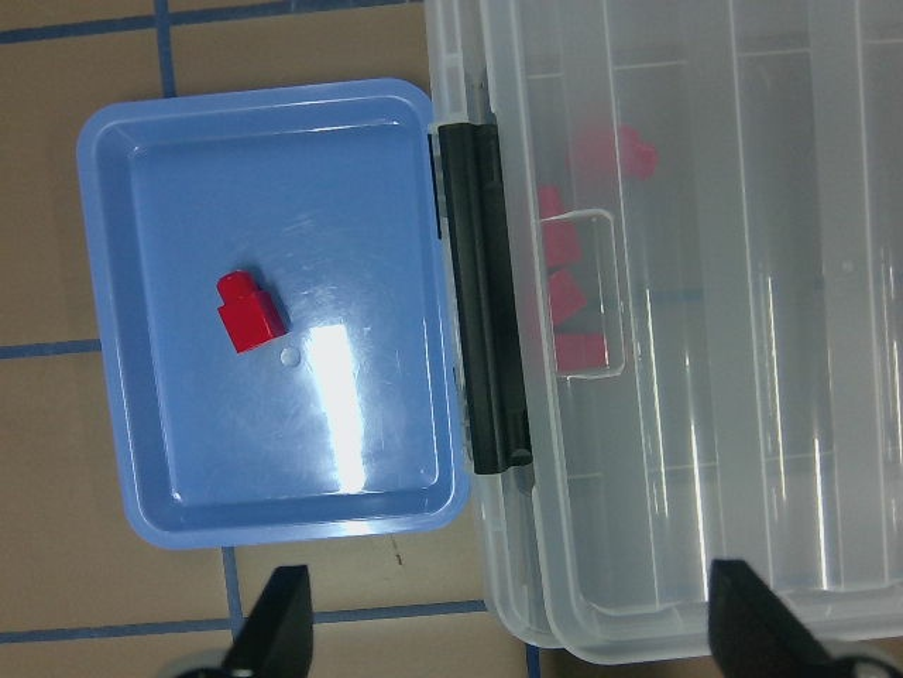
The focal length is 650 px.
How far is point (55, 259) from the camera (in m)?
0.509
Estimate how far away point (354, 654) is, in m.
0.540
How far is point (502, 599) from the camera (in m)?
0.352
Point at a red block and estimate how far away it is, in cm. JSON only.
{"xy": [251, 321], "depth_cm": 48.1}
